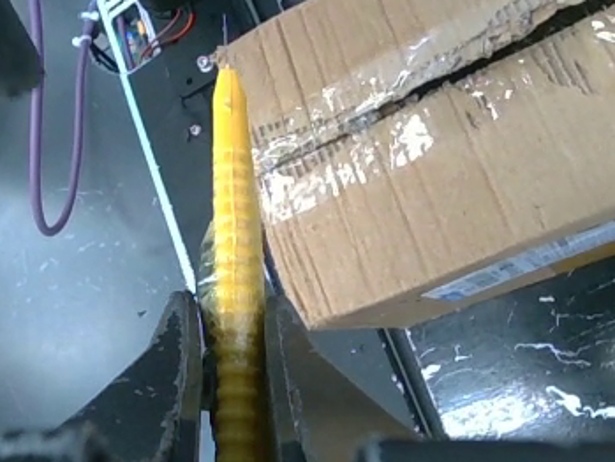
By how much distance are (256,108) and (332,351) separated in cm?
22.0

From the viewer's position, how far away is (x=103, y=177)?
584 millimetres

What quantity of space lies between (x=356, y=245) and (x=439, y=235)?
36mm

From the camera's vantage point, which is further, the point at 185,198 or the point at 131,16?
the point at 131,16

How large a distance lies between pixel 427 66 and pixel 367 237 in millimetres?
77

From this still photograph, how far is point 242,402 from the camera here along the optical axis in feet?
0.372

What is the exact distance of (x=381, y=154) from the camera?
1.008ft

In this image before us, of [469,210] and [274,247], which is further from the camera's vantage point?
[274,247]

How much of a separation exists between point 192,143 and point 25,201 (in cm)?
18.4

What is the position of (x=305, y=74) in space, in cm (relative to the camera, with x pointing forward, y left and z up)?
(32.3, 0.1, 7.3)

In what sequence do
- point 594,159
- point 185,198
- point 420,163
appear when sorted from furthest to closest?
point 185,198 > point 420,163 > point 594,159

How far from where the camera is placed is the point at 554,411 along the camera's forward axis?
1.433 ft

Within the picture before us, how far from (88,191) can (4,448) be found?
585 mm

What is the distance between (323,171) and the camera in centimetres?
31.6

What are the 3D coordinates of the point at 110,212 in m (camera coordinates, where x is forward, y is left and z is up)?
(0.577, 0.169, 0.016)

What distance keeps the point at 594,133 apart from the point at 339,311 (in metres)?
0.126

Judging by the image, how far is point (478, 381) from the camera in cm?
45.5

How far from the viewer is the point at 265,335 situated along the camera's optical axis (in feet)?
0.381

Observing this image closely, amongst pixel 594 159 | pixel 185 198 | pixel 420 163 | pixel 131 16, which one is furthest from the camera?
pixel 131 16

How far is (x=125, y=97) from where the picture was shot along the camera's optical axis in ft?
1.918

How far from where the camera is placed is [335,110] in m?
0.313

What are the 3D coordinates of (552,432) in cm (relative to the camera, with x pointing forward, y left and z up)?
(3.5, -1.2, -1.0)

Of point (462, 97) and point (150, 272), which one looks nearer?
point (462, 97)
